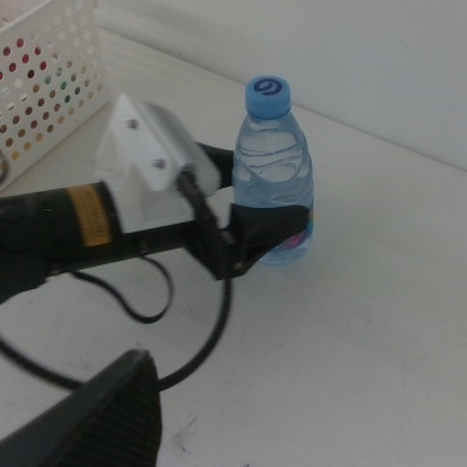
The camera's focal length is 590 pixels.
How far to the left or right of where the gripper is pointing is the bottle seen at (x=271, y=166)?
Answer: left by 3.4 cm
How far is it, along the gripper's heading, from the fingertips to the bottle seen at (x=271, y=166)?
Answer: 32.5 cm
